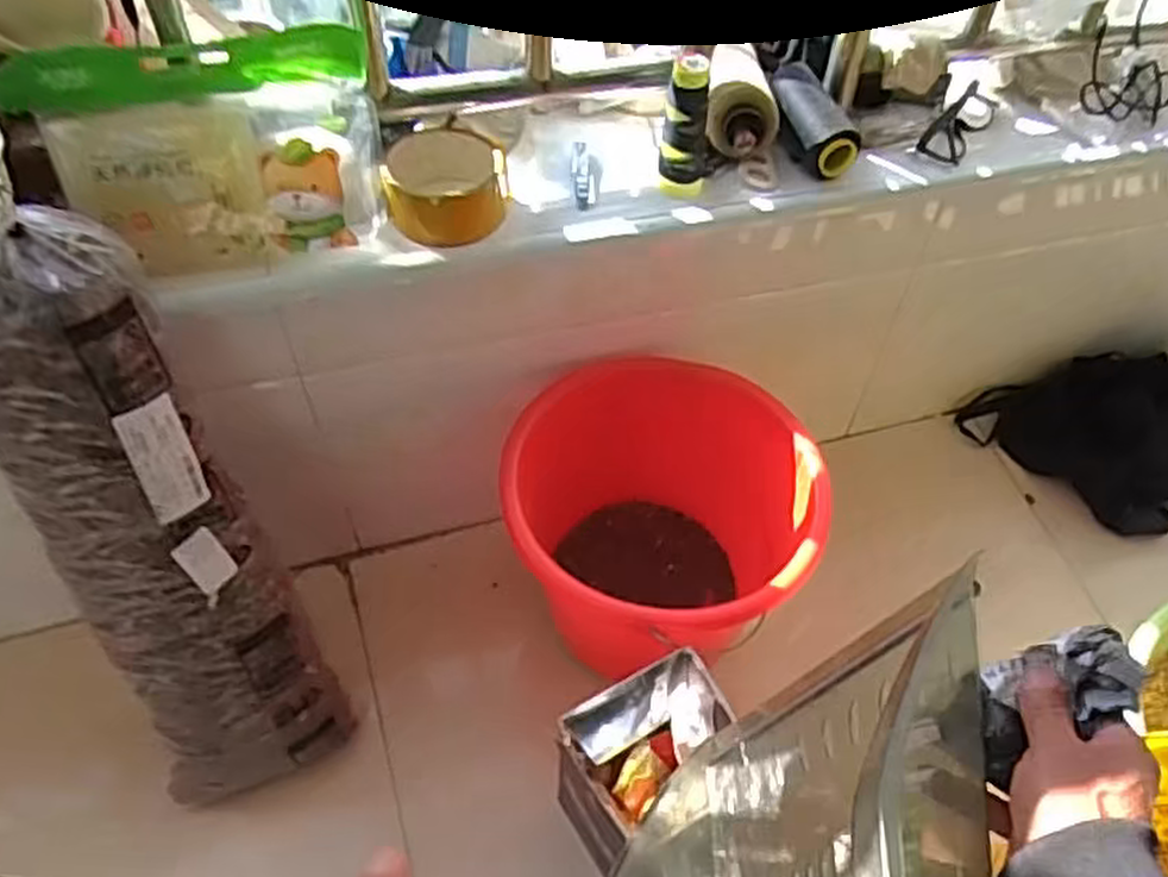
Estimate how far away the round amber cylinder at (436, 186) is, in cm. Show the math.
Opposite edges: (381, 185), (507, 185)
True size ≈ 10.0 cm
Size in the image = 507 - 381 = 126 px
Focal length ≈ 900 px
Depth = focal length · true size / size in the image = 900 · 10.0 / 126 = 71.4 cm
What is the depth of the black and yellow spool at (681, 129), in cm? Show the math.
Opposite edges: (684, 52), (684, 190)
True size ≈ 11.2 cm
Size in the image = 190 - 52 = 138 px
Depth = focal length · true size / size in the image = 900 · 11.2 / 138 = 73.0 cm
